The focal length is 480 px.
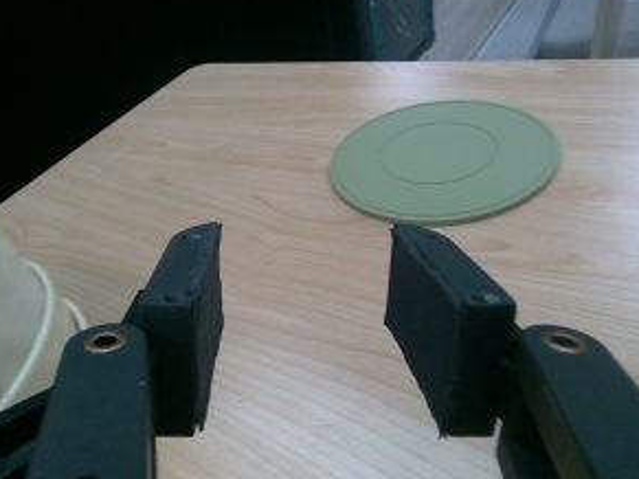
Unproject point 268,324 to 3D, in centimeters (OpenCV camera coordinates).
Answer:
(-3.0, 4.9, 27.7)

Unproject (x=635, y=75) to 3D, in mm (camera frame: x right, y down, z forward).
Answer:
(243, -127, 394)

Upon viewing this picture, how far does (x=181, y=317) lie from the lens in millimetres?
76

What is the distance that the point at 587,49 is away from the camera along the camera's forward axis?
5.461ft

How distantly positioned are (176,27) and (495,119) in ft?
3.701

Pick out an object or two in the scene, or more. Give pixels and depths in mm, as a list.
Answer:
- green plate (444, 161): 353 mm

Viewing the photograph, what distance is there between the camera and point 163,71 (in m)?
1.235

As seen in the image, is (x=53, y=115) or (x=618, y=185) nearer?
(x=618, y=185)

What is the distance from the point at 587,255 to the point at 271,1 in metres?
1.299

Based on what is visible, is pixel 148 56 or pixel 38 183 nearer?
pixel 38 183

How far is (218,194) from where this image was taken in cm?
39.0

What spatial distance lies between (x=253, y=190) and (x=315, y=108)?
0.132m

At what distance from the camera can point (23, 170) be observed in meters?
0.914

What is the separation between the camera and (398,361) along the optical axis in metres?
0.244

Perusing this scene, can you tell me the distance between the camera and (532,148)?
344 mm

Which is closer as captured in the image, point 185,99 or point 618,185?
point 618,185

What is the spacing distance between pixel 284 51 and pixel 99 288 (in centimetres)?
124.4

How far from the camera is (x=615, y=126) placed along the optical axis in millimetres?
350
